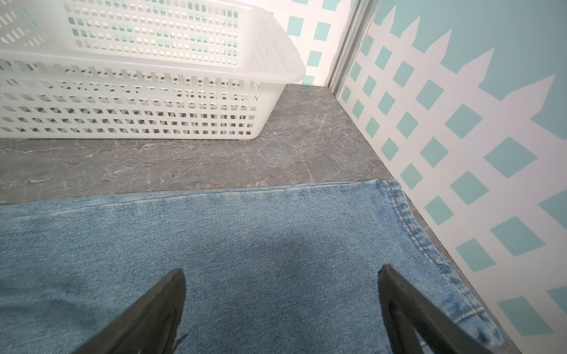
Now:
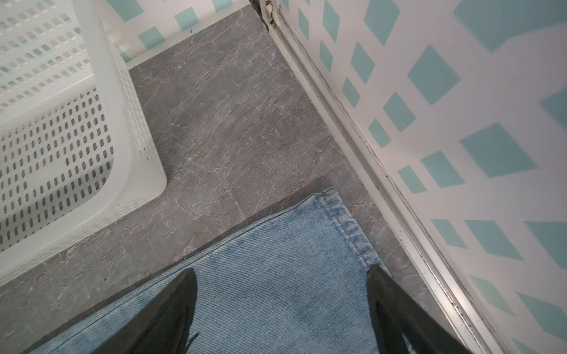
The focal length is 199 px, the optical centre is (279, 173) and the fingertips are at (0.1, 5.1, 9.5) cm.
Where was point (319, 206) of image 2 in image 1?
[381, 186]
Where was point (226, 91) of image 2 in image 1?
[308, 113]
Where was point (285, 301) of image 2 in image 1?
[352, 244]
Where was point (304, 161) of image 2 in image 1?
[361, 166]
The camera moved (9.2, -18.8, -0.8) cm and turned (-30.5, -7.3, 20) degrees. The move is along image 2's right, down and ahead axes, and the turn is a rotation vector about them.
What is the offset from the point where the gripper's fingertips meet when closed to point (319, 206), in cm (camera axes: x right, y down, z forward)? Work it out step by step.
In image 1: (381, 186)
Lens distortion: small
Corrected for the turn = (381, 186) rotated by (30.5, 7.3, -20) degrees = (414, 16)
Disparity in y = 16 - 206 = -190 px
Pixels from centre = 16 - 173 = -157 px
Depth = (focal length × move down - pixels from centre × move ahead) / disparity = (199 × (-18.8) - (-157) × (-0.8)) / (-190) = (-3741.2 - 125.6) / (-190) = -3866.8 / (-190) = 20.4 cm
Right of the camera ≈ 4.1 cm
Down from the camera ≈ 3.2 cm
From the fingertips = (right, down, depth) - fingertips = (4.1, 3.2, 20.4) - (0.1, 5.1, 9.5) = (4.0, -1.9, 10.9) cm
Would closing now pinch that exact spot? no
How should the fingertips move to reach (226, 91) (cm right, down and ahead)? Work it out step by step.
In image 1: (308, 113)
Lens distortion: small
Corrected for the turn = (308, 113) rotated by (30.5, 7.3, -20) degrees = (296, -61)
Disparity in y = -61 - 91 = -152 px
Pixels from centre = -61 - 173 = -234 px
Depth = (focal length × move down - pixels from centre × move ahead) / disparity = (199 × (-18.8) - (-234) × (-0.8)) / (-152) = (-3741.2 - 187.2) / (-152) = -3928.4 / (-152) = 25.8 cm
Right of the camera ≈ -6.9 cm
Down from the camera ≈ -10.0 cm
From the fingertips = (right, down, depth) - fingertips = (-6.9, -10.0, 25.8) - (0.1, 5.1, 9.5) = (-7.0, -15.1, 16.3) cm
Would closing now pinch that exact spot? no
